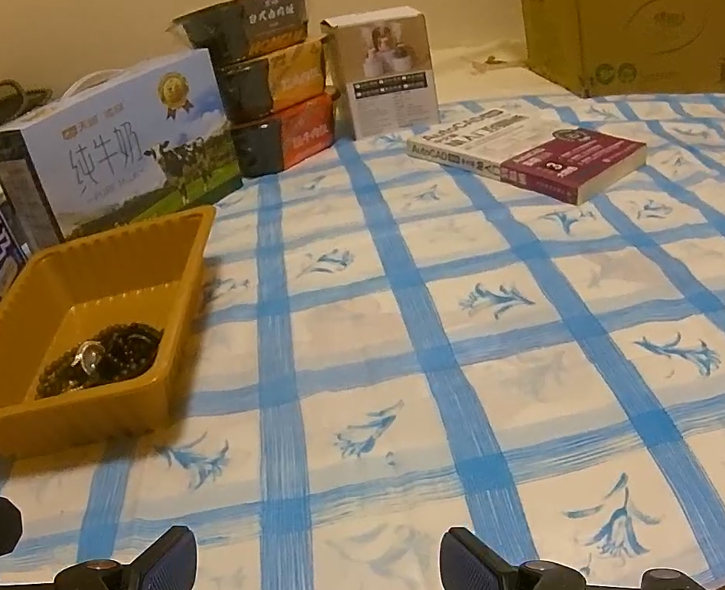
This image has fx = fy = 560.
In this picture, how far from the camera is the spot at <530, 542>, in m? 0.273 metres
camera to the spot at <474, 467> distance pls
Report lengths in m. 0.323 metres
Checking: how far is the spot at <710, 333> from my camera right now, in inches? 15.5 inches
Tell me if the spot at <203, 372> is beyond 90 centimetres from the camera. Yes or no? no
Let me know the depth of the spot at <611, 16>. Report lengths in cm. 89.5 centimetres
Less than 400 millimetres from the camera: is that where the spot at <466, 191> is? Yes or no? no
